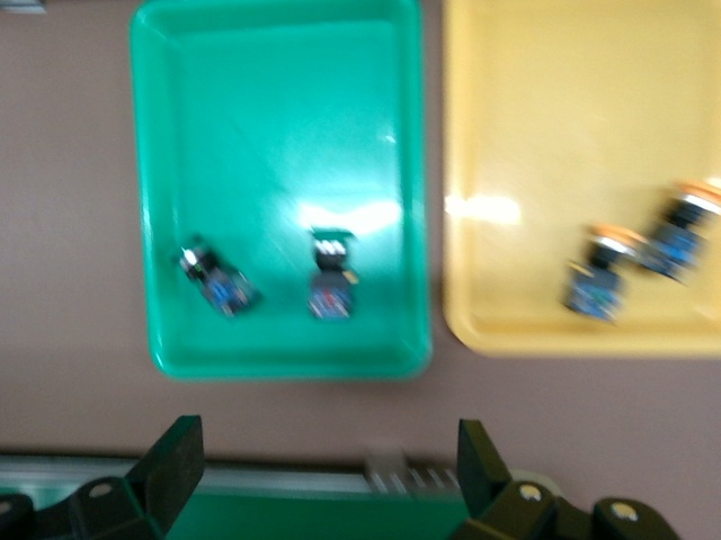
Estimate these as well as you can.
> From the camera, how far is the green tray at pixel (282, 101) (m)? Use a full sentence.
Along the camera's viewing axis, the green tray at pixel (282, 101) is 0.40 m out.
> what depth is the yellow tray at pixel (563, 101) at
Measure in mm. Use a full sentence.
From where the picture was taken, the yellow tray at pixel (563, 101) is about 380 mm away.
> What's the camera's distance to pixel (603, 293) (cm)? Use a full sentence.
The depth of pixel (603, 293) is 36 cm.
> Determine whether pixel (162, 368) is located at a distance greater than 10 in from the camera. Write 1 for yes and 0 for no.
1
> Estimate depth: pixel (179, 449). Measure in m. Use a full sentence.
Relative to the camera, pixel (179, 449) sits at a depth of 0.13 m.
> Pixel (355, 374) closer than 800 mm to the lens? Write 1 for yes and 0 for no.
1
